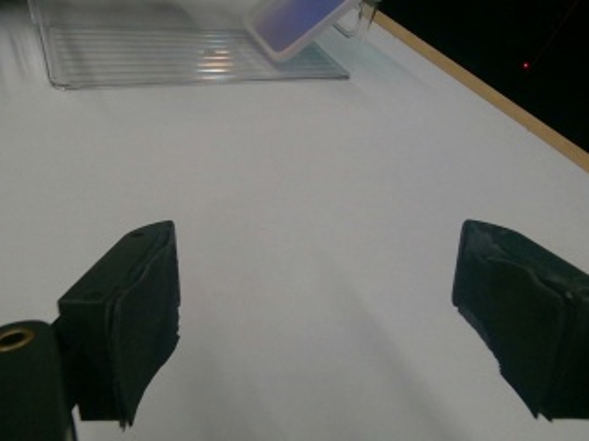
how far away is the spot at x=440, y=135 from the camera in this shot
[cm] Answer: 34.2 centimeters
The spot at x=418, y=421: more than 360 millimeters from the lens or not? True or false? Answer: False
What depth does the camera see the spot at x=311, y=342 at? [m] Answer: 0.176 meters
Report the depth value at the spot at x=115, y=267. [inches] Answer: 2.8 inches
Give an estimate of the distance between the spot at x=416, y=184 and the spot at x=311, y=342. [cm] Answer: 15.3 centimeters
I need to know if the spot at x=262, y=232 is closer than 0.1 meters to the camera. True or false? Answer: False
